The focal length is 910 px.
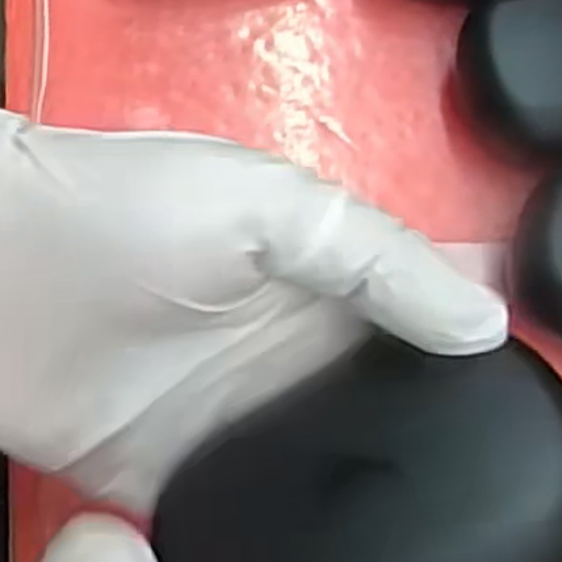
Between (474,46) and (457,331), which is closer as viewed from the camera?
(457,331)

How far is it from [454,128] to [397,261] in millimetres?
144

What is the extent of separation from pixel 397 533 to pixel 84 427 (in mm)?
66

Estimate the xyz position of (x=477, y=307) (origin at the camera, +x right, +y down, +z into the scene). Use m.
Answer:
(0.037, 0.005, 0.175)

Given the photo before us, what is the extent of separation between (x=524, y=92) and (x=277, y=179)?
0.458ft

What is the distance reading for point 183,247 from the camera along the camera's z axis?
165 millimetres

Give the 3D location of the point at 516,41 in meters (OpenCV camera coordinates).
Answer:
(0.072, -0.073, 0.279)

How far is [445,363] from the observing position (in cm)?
18.1

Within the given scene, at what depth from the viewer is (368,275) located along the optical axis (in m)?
0.173

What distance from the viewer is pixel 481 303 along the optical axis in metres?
0.176

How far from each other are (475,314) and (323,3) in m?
0.173

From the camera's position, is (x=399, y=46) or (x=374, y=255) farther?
(x=399, y=46)

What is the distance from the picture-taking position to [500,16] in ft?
0.921

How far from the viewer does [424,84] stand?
30.9cm

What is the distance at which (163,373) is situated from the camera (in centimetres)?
18.4

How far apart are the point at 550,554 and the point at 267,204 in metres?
0.078

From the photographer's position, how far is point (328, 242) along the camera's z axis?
0.563 feet

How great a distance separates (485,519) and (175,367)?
2.54 inches

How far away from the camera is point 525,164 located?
0.293 meters

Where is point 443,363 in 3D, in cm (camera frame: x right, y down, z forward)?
(3.1, 1.6, 18.1)
